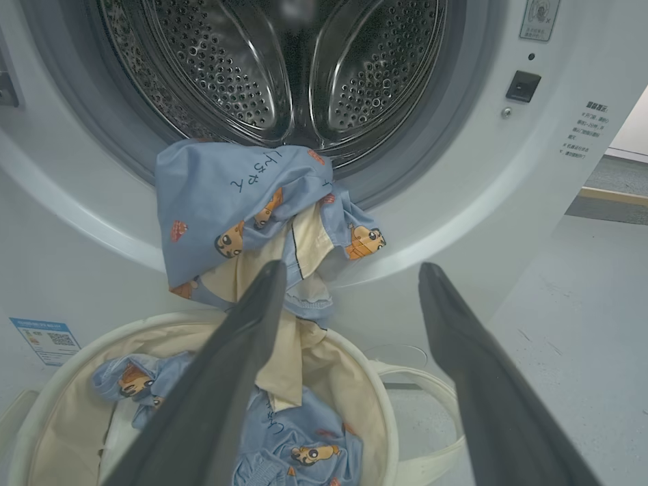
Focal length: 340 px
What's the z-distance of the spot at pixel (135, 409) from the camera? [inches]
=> 13.4 inches.
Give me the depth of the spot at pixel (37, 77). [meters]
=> 0.258 meters.
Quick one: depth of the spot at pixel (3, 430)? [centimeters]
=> 33.1 centimeters.
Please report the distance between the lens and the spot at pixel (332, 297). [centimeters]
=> 39.2 centimeters.
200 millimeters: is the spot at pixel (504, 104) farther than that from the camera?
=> Yes.
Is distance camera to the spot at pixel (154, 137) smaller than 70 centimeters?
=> Yes.
